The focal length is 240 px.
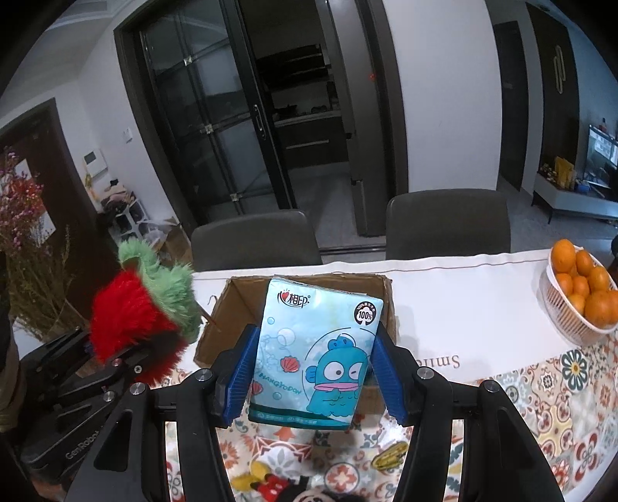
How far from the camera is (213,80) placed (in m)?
0.974

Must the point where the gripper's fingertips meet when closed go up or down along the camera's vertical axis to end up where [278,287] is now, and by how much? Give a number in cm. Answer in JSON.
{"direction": "up", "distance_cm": 2.7}

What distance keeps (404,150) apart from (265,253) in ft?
3.104

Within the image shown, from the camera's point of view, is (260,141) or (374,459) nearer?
(374,459)

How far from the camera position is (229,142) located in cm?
126.5

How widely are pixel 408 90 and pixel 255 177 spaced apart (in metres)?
1.054

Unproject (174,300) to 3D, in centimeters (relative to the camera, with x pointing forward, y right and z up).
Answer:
(11.5, -7.6, -1.9)

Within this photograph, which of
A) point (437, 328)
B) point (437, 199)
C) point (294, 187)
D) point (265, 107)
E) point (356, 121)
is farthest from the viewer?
point (294, 187)

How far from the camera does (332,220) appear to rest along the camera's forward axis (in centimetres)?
211.6

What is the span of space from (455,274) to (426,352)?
0.202 metres

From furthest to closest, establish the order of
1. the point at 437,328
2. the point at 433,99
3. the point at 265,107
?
1. the point at 265,107
2. the point at 433,99
3. the point at 437,328

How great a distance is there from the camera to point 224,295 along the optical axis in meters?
0.333

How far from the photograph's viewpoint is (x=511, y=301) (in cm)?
36.0

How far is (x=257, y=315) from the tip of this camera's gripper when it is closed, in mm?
301

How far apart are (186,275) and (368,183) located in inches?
60.58

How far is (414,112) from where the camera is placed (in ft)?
3.007

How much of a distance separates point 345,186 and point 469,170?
1.680 metres

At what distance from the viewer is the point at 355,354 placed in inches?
3.96

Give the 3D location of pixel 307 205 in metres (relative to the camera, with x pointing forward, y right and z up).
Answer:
(2.440, -0.051, 0.636)

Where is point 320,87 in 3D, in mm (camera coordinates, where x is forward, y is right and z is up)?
(2645, 109, 2485)

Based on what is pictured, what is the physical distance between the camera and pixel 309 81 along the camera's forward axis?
8.474ft

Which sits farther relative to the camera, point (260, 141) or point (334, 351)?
point (260, 141)

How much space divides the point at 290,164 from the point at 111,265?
2.583m

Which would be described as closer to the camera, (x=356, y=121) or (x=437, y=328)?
(x=437, y=328)

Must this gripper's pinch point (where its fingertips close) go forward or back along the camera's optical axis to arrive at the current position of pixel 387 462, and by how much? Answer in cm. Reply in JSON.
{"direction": "forward", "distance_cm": 8.7}

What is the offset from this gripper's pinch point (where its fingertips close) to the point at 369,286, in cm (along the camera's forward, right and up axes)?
(18.3, 7.5, 0.9)

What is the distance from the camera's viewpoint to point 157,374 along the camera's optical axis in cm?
11.4
